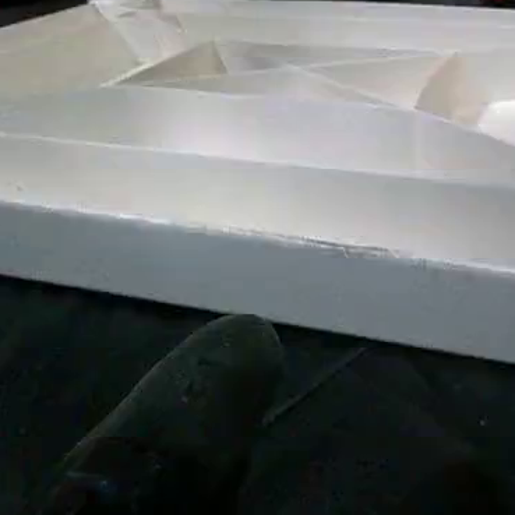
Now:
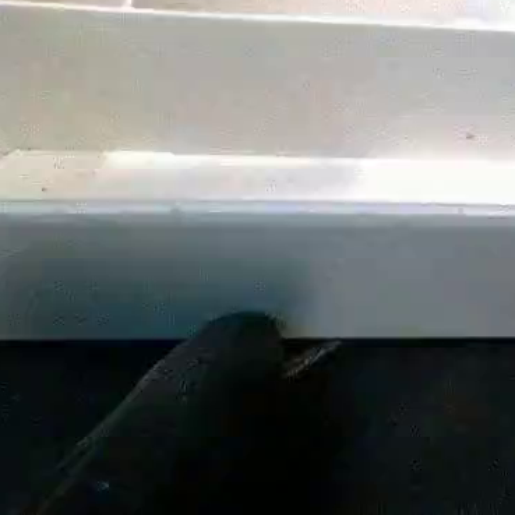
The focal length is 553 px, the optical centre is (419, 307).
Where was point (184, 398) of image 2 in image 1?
on the gripper
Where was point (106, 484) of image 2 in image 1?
on the gripper
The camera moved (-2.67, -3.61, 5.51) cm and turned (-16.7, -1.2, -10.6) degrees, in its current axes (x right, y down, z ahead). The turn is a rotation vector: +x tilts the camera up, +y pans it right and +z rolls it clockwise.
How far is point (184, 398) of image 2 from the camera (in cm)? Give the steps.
Match in image 1: it moves with the camera, so can't triangulate
Depth ≈ 7.6 cm
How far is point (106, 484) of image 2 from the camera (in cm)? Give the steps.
Match in image 1: it moves with the camera, so can't triangulate
Depth ≈ 6.1 cm
